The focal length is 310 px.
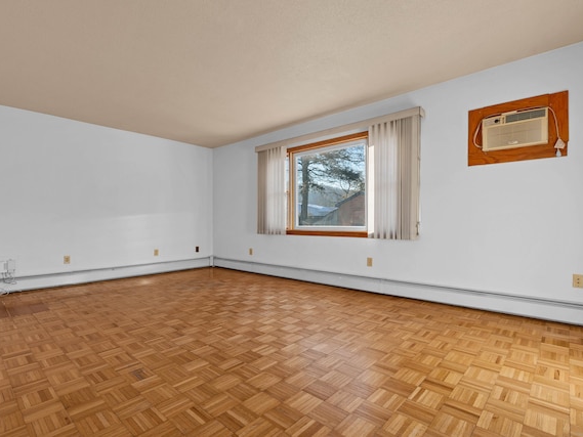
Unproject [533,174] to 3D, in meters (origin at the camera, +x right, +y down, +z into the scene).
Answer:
(2.15, -0.39, 2.79)

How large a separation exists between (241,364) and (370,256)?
2402 millimetres

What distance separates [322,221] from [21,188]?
13.2 ft

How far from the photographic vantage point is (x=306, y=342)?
223cm

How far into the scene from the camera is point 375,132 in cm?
372

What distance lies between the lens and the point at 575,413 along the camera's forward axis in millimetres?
1422

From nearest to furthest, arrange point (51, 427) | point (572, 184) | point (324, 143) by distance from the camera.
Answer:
point (51, 427)
point (572, 184)
point (324, 143)

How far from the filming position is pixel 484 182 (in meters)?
3.03

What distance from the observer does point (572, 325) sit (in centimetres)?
259

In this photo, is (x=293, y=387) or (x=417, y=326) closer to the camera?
(x=293, y=387)

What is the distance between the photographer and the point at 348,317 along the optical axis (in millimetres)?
2806

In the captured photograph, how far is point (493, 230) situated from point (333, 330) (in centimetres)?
185

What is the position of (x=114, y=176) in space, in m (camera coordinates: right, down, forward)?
(-2.77, -0.65, 4.70)

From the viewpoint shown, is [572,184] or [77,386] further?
[572,184]

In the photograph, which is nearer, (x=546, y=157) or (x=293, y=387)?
(x=293, y=387)

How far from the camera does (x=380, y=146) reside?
3.67 metres

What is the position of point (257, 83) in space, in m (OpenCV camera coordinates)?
(-0.35, -1.40, 3.17)

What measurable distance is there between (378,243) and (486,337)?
159cm

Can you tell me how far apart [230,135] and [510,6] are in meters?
4.00

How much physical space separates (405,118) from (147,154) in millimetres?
4071

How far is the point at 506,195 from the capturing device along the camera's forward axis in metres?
2.92

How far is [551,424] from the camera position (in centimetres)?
134

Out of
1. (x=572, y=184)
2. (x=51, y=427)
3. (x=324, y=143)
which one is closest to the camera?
(x=51, y=427)
